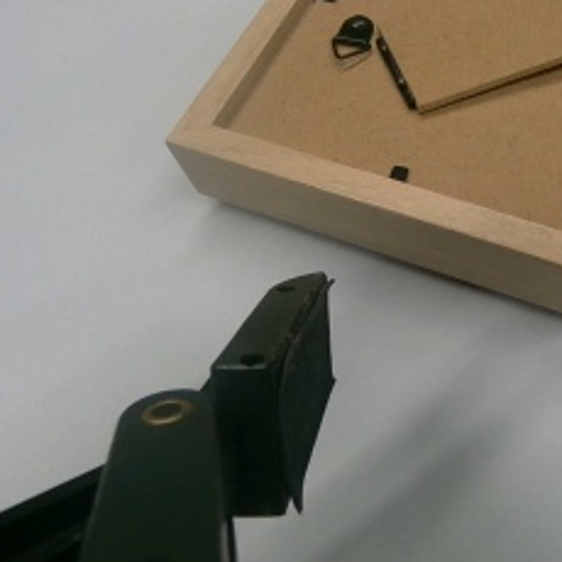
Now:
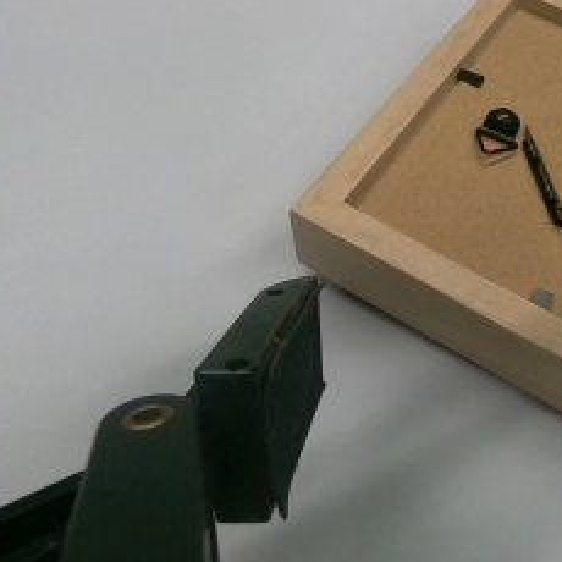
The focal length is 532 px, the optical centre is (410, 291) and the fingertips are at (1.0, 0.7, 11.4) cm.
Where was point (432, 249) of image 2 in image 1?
[297, 150]
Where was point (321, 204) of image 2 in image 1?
[192, 129]
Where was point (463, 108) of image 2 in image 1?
[319, 24]
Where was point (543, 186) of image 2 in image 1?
[397, 78]
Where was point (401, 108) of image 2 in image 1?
[257, 35]
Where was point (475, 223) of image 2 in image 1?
[336, 122]
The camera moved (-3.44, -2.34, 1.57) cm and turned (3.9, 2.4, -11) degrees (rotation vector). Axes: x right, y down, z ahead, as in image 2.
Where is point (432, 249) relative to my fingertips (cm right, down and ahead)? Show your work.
Same point in image 1: (297, 150)
Lens distortion: small
Corrected for the turn = (297, 150) rotated by (-3.9, -2.4, 11) degrees = (301, 166)
Disparity in x = 301 − 432 = -131 px
Pixels from centre = 301 − 410 = -109 px
Depth = (focal length × move right − pixels from centre × move ahead) ÷ disparity = (532 × (-3.44) − (-109) × 1.57) ÷ (-131) = (-1830.08 − (-171.13)) ÷ (-131) = -1658.95 ÷ (-131) = 12.7 cm
Right of the camera = (x − centre x) × depth ÷ focal length = (432 − 410) × 12.7 ÷ 532 = 0.5 cm
Down from the camera = (y − centre y) × depth ÷ focal length = (249 − 291) × 12.7 ÷ 532 = -1.0 cm
Offset = (right, down, depth) − fingertips = (0.5, -1.0, 12.7) − (1.0, 0.7, 11.4) = (-0.5, -1.7, 1.3) cm
Would closing now pinch that exact spot? no
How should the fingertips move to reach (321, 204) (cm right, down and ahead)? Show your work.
Same point in image 1: (192, 129)
Lens distortion: small
Corrected for the turn = (192, 129) rotated by (-3.9, -2.4, 11) degrees = (202, 125)
Disparity in x = 202 − 321 = -119 px
Pixels from centre = 202 − 410 = -208 px
Depth = (focal length × move right − pixels from centre × move ahead) ÷ disparity = (532 × (-3.44) − (-208) × 1.57) ÷ (-119) = (-1830.08 − (-326.56)) ÷ (-119) = -1503.52 ÷ (-119) = 12.6 cm
Right of the camera = (x − centre x) × depth ÷ focal length = (321 − 410) × 12.6 ÷ 532 = -2.1 cm
Down from the camera = (y − centre y) × depth ÷ focal length = (204 − 291) × 12.6 ÷ 532 = -2.1 cm
Offset = (right, down, depth) − fingertips = (-2.1, -2.1, 12.6) − (1.0, 0.7, 11.4) = (-3.1, -2.8, 1.2) cm
Would closing now pinch that exact spot? no
